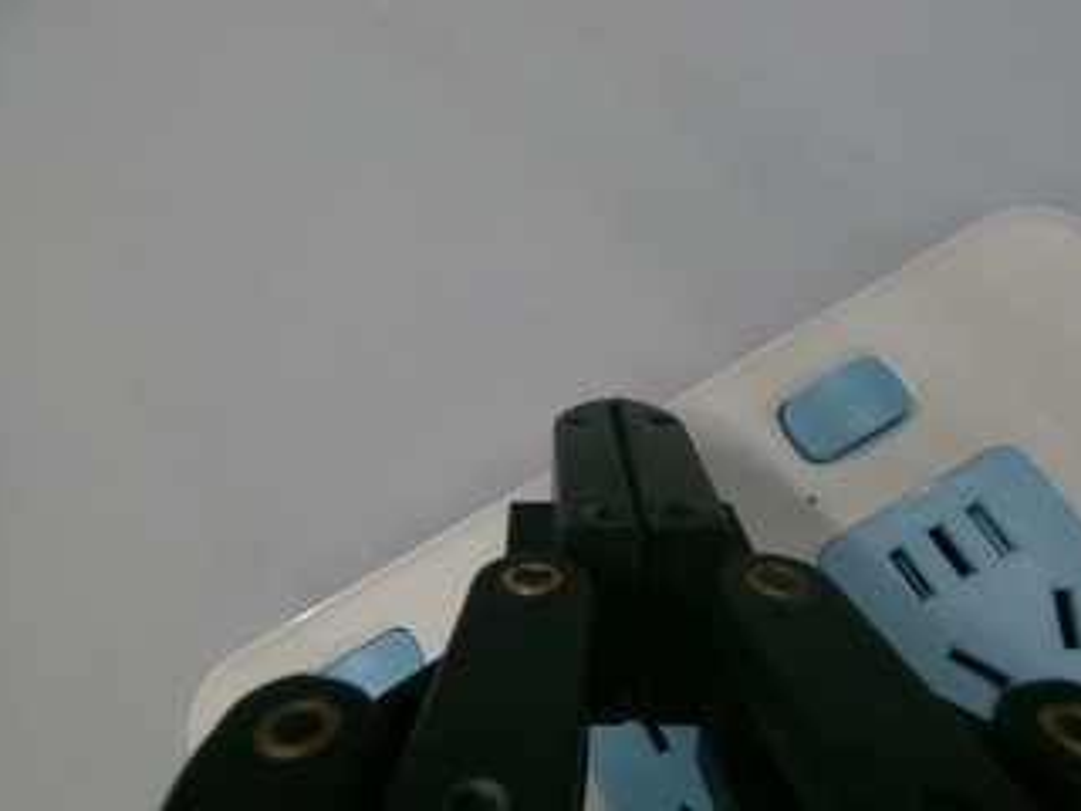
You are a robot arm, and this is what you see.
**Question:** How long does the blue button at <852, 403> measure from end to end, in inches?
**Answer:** 0.7 inches

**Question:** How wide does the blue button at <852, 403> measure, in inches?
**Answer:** 0.4 inches

